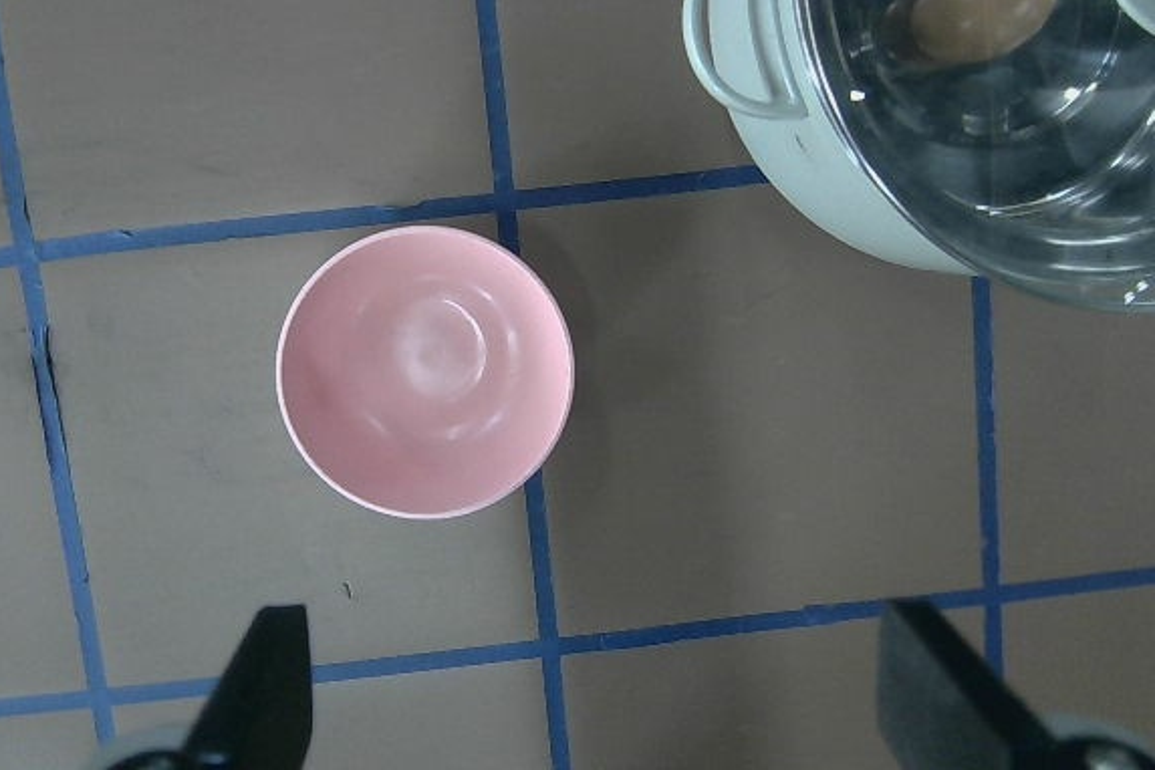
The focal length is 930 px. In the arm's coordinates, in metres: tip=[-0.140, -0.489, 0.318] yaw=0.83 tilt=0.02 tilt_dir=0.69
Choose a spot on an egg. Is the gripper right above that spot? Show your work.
Egg: at (986, 3)
Where the gripper would land: (529, 346)
Offset right in the image: about 0.191 m
Offset up in the image: about 0.150 m
Image right, in the arm's axes = (cos(yaw), sin(yaw)) = (cos(0.83), sin(0.83)) = (0.675, 0.738)
Image up, in the arm's axes = (-sin(yaw), cos(yaw)) = (-0.738, 0.675)
Move = offset right * image right + offset up * image up = 0.191 * (0.675, 0.738) + 0.150 * (-0.738, 0.675) = (0.018, 0.242) m
New position = tip + move = (-0.140, -0.489) + (0.018, 0.242) = (-0.122, -0.247) m
Distance to move = sqrt(0.018^2 + 0.242^2) = 0.243 m
Lined up (within 0.02 m)? 0.243 >= 0.02, so no
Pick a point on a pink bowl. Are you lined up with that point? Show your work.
Pink bowl: at (422, 351)
Where the gripper would land: (529, 346)
Offset right in the image: about -0.053 m
Offset up in the image: about -0.006 m
Image right, in the arm's axes = (cos(yaw), sin(yaw)) = (cos(0.83), sin(0.83)) = (0.675, 0.738)
Image up, in the arm's axes = (-sin(yaw), cos(yaw)) = (-0.738, 0.675)
Move = offset right * image right + offset up * image up = -0.053 * (0.675, 0.738) + (-0.006) * (-0.738, 0.675) = (-0.031, -0.043) m
New position = tip + move = (-0.140, -0.489) + (-0.031, -0.043) = (-0.171, -0.532) m
Distance to move = sqrt((-0.031)^2 + (-0.043)^2) = 0.053 m
Lined up (within 0.02 m)? 0.053 >= 0.02, so no
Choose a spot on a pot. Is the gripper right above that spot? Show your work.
Pot: at (920, 15)
Where the gripper would land: (529, 346)
Offset right in the image: about 0.171 m
Offset up in the image: about 0.148 m
Image right, in the arm's axes = (cos(yaw), sin(yaw)) = (cos(0.83), sin(0.83)) = (0.675, 0.738)
Image up, in the arm's axes = (-sin(yaw), cos(yaw)) = (-0.738, 0.675)
Move = offset right * image right + offset up * image up = 0.171 * (0.675, 0.738) + 0.148 * (-0.738, 0.675) = (0.006, 0.226) m
New position = tip + move = (-0.140, -0.489) + (0.006, 0.226) = (-0.134, -0.263) m
Distance to move = sqrt(0.006^2 + 0.226^2) = 0.226 m
Lined up (within 0.02 m)? 0.226 >= 0.02, so no
